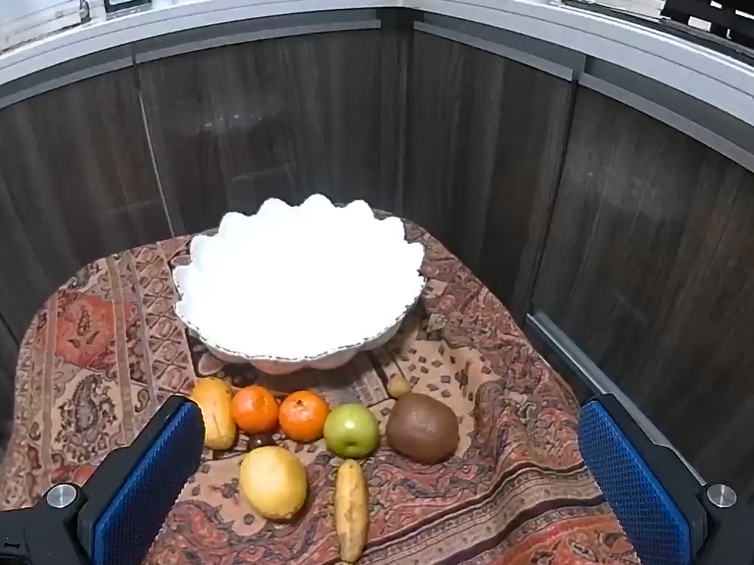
1. Which of the white bowl or the kiwi is the shorter distance from the camera?
1) the kiwi 2) the white bowl
1)
2. I'd like to know the width of the kiwi.
1) 6 centimeters 2) 13 centimeters
1)
3. Camera-to-lemon range?
1) 18 centimeters 2) 31 centimeters
2)
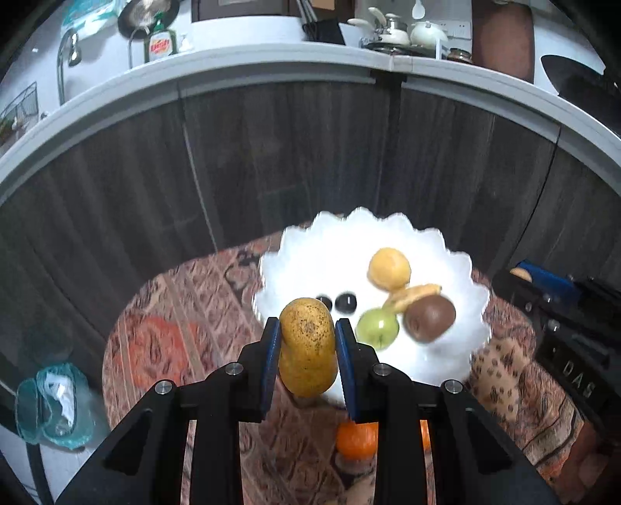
4. Which of the small green apple or the speckled yellow pear is the shorter distance from the camera?
1) the speckled yellow pear 2) the small green apple
1)
5. Camera-to-patterned cloth range?
1) 93 centimeters 2) 53 centimeters 3) 31 centimeters
3)
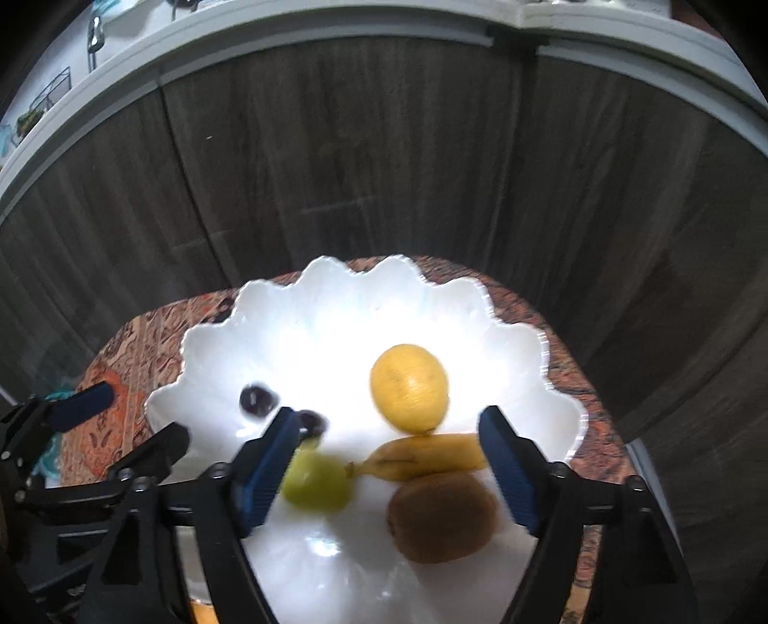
6. Which of the banana or the kiwi is the shorter distance from the camera?
1) the kiwi 2) the banana
1)
7. Camera-to-lemon range?
1) 25 centimeters 2) 18 centimeters
2)
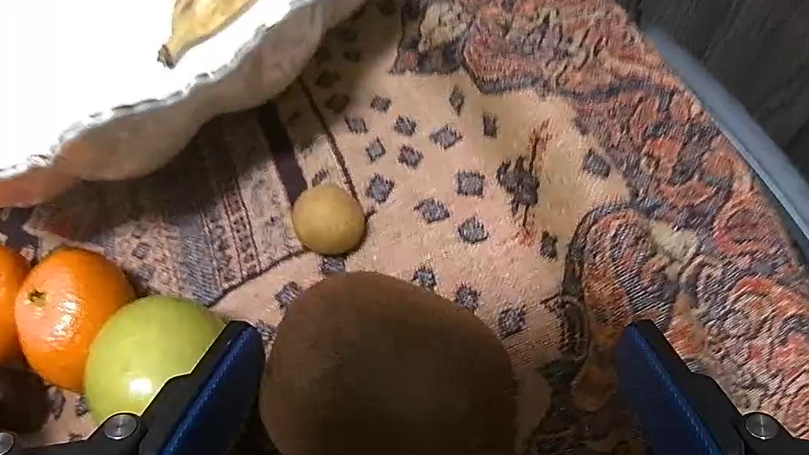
8. Which of the big brown fuzzy kiwi-like fruit at [387, 387] or the tiny tan round fruit at [328, 219] is the shorter distance from the camera?
1) the big brown fuzzy kiwi-like fruit 2) the tiny tan round fruit
1)
